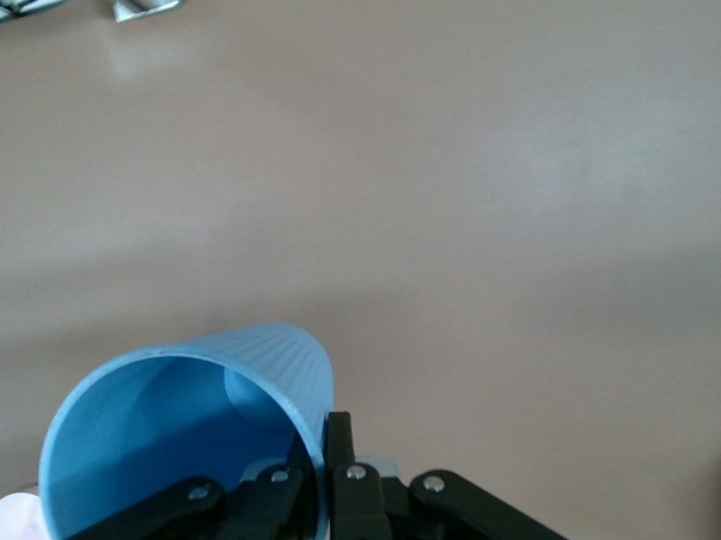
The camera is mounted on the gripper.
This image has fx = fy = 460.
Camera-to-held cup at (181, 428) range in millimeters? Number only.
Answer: 194
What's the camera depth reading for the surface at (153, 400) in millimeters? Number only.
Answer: 180
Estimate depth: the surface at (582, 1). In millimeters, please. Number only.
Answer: 471
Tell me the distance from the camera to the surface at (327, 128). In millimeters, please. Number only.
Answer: 528
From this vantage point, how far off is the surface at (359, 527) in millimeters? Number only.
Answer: 89
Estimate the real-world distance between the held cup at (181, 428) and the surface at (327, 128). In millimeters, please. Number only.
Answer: 407
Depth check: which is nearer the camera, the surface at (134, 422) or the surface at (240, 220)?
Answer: surface at (134, 422)
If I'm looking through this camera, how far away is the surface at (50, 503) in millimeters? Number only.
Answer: 133
